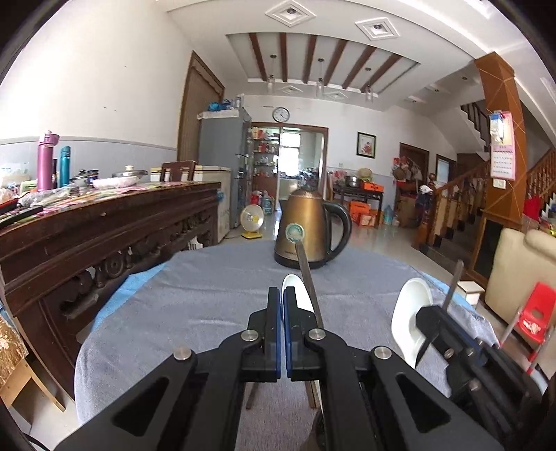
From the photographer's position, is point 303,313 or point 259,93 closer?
point 303,313

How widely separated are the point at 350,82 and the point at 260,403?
4270 mm

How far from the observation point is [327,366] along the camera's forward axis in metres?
0.062

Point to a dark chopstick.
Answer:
(308, 281)

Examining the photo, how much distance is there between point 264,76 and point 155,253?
3976 mm

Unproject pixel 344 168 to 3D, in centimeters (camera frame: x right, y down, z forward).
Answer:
(148.5, -155.0, 438.5)

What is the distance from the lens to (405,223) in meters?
4.206

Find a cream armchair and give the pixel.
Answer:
[521,271]

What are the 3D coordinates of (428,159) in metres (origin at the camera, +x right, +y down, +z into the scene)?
(3.774, -1.975, 4.074)

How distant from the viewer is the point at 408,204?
161.83 inches

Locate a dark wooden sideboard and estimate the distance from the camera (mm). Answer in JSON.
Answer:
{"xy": [104, 236], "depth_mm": 322}

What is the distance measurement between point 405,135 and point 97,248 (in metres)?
5.576

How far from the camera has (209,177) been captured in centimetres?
183.5

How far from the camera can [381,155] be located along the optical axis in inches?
165.77

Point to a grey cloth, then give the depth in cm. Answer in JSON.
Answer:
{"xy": [195, 302], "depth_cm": 38.2}

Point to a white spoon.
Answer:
(302, 299)

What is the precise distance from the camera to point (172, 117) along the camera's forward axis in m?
1.971

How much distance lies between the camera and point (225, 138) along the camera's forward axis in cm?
275.5

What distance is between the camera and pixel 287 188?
4898 millimetres

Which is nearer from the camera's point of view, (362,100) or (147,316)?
(147,316)

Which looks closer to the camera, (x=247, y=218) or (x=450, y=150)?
(x=247, y=218)

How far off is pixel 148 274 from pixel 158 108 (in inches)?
81.69

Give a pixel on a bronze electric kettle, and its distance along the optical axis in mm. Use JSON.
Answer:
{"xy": [309, 229], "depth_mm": 557}
